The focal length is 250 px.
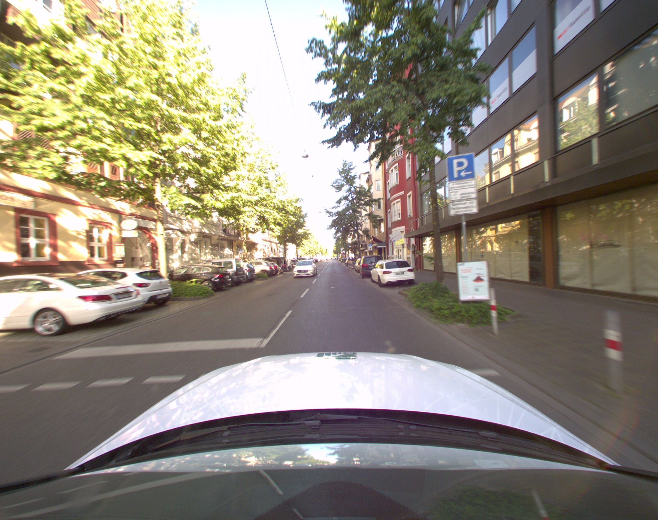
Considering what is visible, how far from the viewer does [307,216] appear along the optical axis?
41350mm

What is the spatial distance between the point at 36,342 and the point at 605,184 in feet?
43.4

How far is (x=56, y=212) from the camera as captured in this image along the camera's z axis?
36.8 feet

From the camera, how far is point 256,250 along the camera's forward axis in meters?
40.8

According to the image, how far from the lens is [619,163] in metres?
5.12

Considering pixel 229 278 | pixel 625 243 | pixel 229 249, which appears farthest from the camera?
pixel 229 249

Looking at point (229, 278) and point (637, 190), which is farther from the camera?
point (229, 278)

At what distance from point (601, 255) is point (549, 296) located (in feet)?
5.70

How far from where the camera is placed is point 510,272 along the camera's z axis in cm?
1031

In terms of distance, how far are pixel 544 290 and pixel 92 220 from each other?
20.2 metres

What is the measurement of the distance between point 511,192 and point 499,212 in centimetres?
121

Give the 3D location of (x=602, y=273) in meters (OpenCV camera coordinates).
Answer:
(7.44, 0.41, 6.82)

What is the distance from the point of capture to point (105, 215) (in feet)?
44.6

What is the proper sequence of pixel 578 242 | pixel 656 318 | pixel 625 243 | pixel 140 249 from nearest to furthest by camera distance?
pixel 656 318 → pixel 625 243 → pixel 578 242 → pixel 140 249

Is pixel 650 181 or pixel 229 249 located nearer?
pixel 650 181

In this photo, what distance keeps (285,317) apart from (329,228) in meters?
24.6

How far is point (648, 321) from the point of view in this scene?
445 cm

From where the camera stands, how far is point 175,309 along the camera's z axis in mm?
8600

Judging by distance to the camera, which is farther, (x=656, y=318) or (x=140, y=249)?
(x=140, y=249)

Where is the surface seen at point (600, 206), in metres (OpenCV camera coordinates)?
(7.33, -1.41, 6.77)

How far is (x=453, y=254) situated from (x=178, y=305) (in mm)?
14623

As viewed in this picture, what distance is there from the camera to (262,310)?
7.57m

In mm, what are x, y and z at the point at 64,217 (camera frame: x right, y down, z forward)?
(-12586, -1884, 11497)
